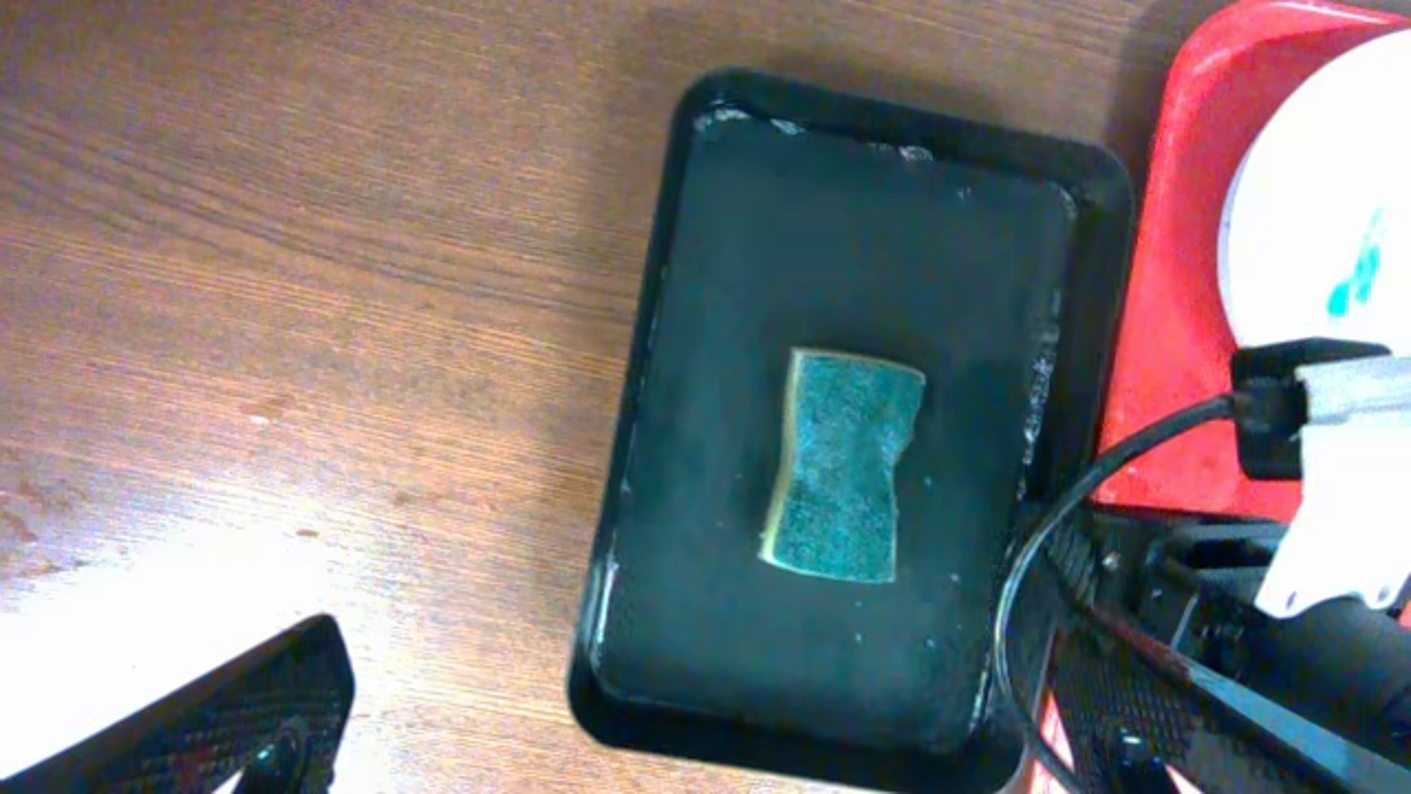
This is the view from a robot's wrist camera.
> For my lab report, what is the width of the sponge?
around 4.6 centimeters
> Before I go further, how long is the sponge?
around 9.2 centimeters
> Estimate the distance from the camera to the black tray.
around 31.7 centimeters
